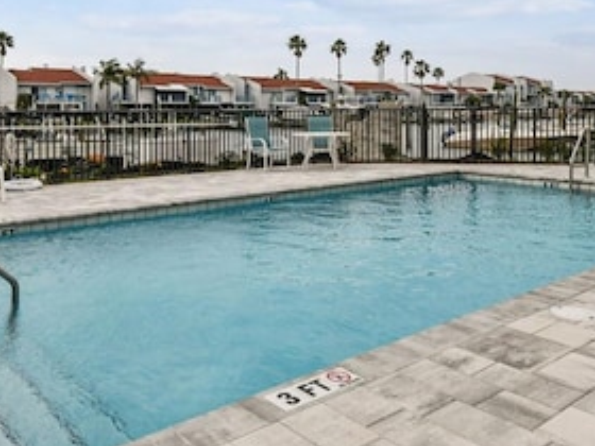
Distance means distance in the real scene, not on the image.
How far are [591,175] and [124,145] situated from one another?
7753 mm

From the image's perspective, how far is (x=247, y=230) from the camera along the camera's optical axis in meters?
7.02

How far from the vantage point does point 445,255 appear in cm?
611

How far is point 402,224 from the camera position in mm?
7536

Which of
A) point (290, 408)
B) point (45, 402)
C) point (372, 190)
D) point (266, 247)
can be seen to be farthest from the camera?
point (372, 190)

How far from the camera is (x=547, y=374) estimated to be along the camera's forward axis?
2.87 m

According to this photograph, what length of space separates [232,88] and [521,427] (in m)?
65.7

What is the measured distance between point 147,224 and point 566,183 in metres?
6.47

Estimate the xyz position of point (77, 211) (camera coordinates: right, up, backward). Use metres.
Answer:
(-2.45, 0.15, -6.77)

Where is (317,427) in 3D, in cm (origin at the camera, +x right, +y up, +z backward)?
(6, -71, -236)

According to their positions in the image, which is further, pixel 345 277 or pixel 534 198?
pixel 534 198

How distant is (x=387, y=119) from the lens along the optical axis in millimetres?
12985

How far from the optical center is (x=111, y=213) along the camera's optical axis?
6.89 m

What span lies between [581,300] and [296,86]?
68501mm

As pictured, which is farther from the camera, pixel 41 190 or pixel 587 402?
pixel 41 190

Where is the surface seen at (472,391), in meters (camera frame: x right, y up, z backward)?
(0.68, -0.65, -2.67)

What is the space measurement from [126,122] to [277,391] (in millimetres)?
7977

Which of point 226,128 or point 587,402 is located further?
point 226,128

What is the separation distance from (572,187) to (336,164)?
158 inches

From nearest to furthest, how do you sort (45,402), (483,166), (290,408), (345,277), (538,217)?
(290,408)
(45,402)
(345,277)
(538,217)
(483,166)

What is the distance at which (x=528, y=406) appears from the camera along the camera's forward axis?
256cm

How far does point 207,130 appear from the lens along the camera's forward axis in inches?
432

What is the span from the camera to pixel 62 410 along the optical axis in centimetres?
297
